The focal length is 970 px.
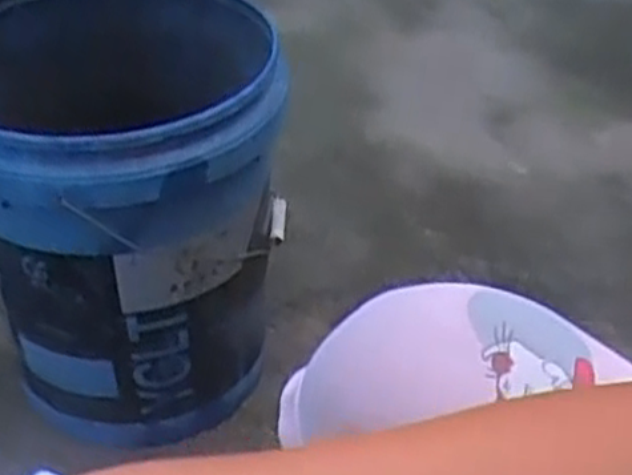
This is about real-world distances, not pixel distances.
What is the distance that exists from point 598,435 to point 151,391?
0.660 m

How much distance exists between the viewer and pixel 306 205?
1276 millimetres

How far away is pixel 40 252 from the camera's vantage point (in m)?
0.807

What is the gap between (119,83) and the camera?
1012 millimetres

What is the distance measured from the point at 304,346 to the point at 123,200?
475 mm

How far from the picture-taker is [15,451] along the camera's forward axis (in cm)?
101.3

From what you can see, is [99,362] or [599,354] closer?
[599,354]

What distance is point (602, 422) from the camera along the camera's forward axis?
1.040 ft

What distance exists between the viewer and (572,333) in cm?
40.4

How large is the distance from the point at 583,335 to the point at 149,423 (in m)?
0.631

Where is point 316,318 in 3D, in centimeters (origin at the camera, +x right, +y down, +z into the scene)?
(0.0, 9.7, 116.5)

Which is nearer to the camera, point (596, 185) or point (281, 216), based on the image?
point (281, 216)

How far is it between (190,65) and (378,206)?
1.236 feet

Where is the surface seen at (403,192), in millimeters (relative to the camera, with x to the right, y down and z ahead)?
(111, -57, 1241)

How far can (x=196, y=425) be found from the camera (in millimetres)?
988

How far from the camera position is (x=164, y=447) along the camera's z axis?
1024 millimetres

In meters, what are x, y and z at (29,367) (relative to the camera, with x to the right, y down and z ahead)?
(-0.277, 0.126, 0.933)

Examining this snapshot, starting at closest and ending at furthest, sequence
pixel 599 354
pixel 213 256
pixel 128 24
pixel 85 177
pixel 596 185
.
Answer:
pixel 599 354 → pixel 85 177 → pixel 213 256 → pixel 128 24 → pixel 596 185

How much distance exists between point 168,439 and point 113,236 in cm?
30.3

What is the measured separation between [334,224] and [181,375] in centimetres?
43.0

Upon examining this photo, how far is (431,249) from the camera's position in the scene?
51.79 inches

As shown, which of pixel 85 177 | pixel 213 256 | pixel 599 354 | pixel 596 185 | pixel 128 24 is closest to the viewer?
pixel 599 354

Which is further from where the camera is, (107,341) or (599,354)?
(107,341)
